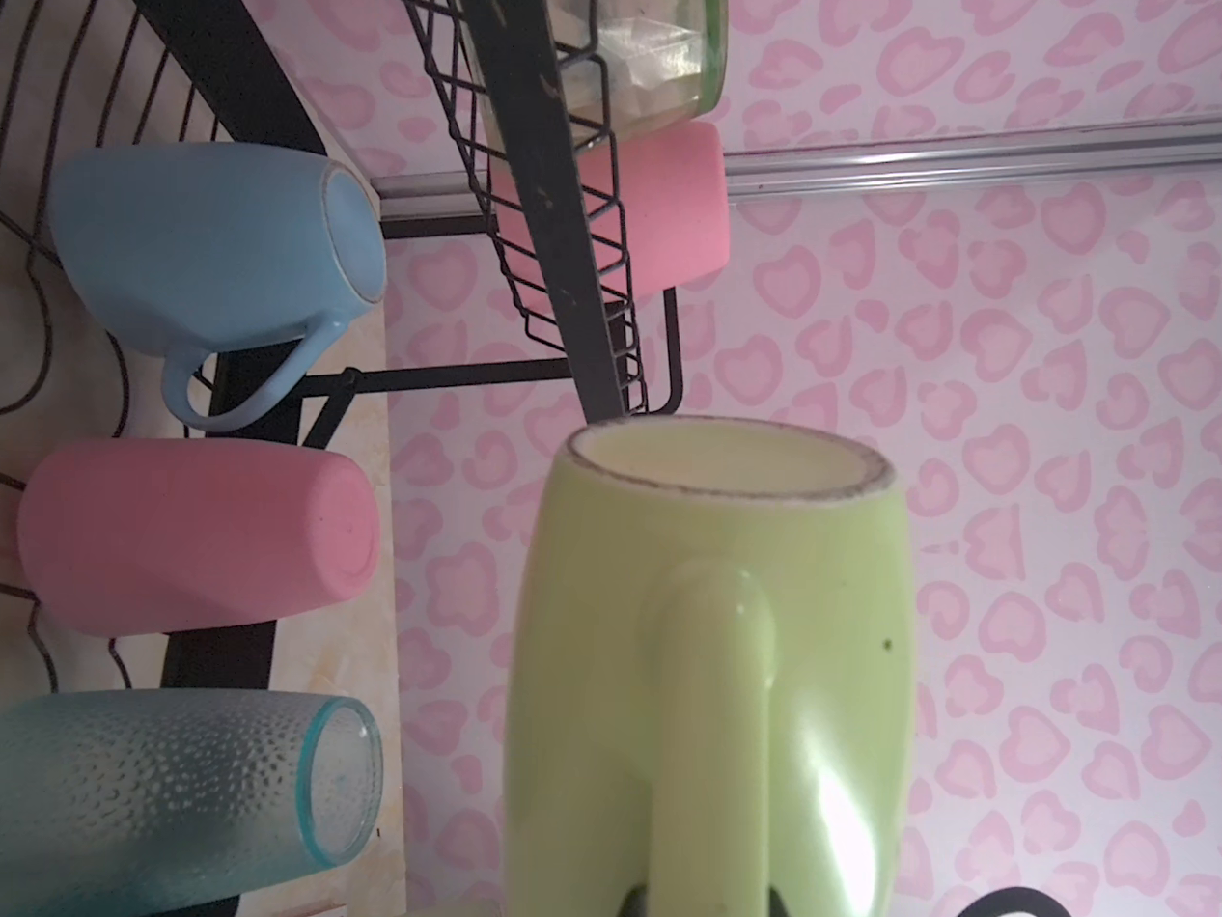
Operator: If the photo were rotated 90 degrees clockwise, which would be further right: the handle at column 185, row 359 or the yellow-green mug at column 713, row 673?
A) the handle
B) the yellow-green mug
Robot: A) the handle
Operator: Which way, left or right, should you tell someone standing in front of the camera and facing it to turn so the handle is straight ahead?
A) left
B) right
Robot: B) right
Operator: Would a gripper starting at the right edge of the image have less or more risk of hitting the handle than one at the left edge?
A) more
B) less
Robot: B) less
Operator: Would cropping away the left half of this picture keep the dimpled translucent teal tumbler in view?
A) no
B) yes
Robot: A) no
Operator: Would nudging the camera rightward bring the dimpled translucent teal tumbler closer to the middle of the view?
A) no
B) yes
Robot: A) no
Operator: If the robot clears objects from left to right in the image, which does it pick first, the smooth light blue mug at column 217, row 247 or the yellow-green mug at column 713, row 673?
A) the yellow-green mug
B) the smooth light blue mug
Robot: B) the smooth light blue mug
